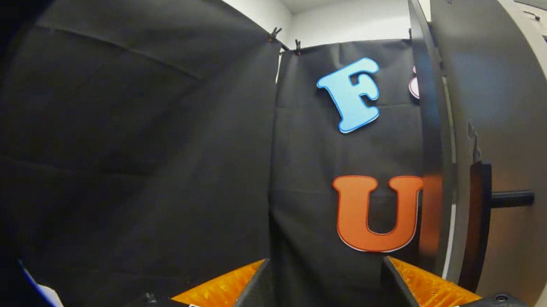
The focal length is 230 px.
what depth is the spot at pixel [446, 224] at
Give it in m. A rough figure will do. About 0.24m from the camera.
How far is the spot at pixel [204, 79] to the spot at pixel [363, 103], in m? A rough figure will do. Around 0.59m, point to point.
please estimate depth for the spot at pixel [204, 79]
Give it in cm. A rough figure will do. I'd say 69cm.
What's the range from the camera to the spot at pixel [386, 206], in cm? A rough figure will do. The depth is 65cm.
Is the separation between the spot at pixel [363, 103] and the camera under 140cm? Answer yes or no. Yes.
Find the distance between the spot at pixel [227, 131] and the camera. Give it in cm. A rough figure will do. I'd estimate 75cm.
